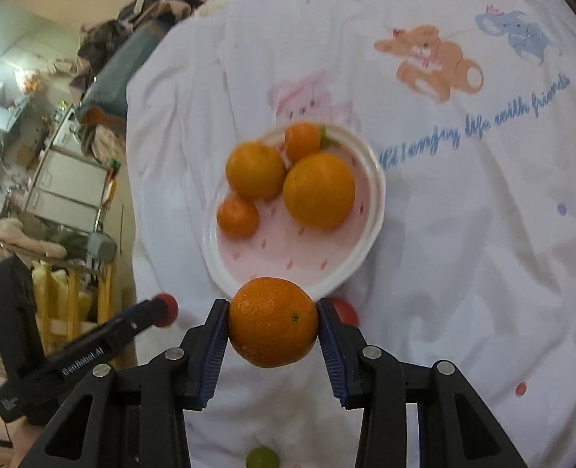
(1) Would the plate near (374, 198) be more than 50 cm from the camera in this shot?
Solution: No
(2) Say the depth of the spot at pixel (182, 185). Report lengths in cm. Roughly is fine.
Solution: 34
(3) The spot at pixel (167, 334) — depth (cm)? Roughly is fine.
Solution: 27
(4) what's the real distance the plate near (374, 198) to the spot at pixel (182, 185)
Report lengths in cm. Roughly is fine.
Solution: 27
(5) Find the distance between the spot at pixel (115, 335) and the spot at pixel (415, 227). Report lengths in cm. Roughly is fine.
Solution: 23
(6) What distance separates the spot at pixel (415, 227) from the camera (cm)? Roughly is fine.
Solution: 18
